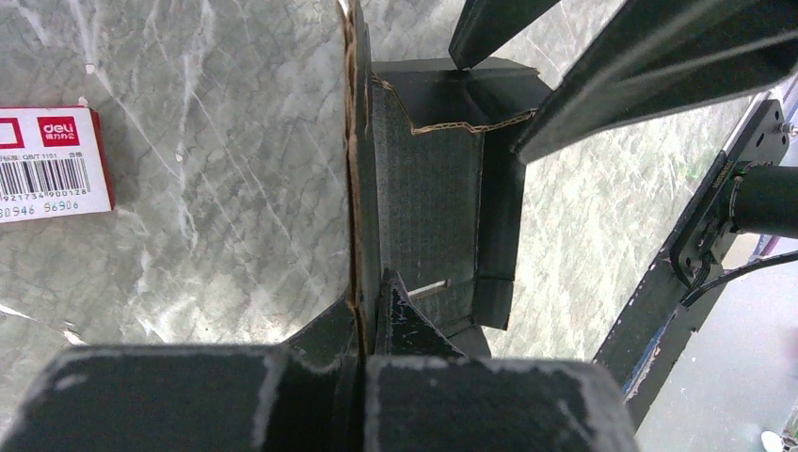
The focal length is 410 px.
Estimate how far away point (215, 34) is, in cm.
17.0
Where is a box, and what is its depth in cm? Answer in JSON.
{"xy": [54, 169], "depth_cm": 14.1}
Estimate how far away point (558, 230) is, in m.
0.291
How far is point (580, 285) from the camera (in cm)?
31.3
